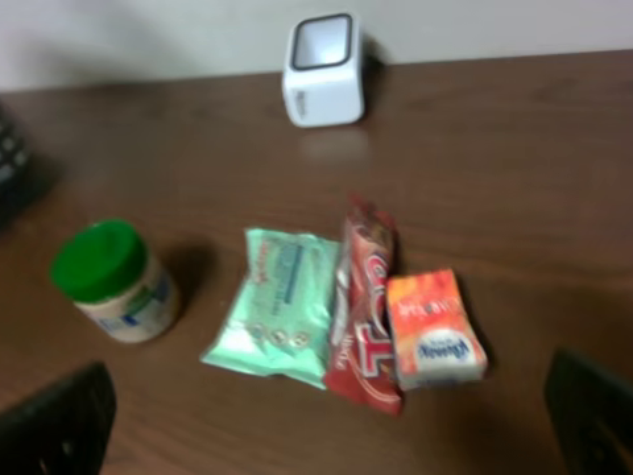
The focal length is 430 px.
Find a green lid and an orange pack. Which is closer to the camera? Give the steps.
Green lid: pixel (102, 259), depth ≈ 30.2 cm
Orange pack: pixel (441, 356), depth ≈ 25.1 cm
Compare the depths: 25.1 < 30.2
Answer: orange pack
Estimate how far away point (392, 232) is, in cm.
36.0
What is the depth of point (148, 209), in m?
0.47
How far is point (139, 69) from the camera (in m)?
0.73
